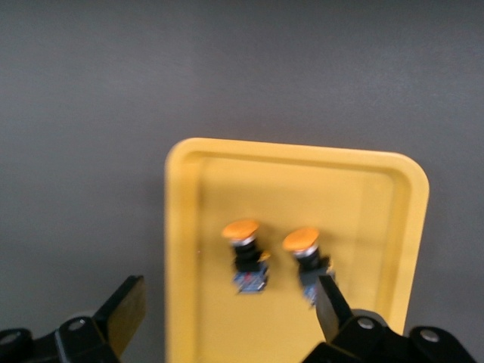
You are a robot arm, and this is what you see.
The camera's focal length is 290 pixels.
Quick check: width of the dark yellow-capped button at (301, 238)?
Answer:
0.038 metres
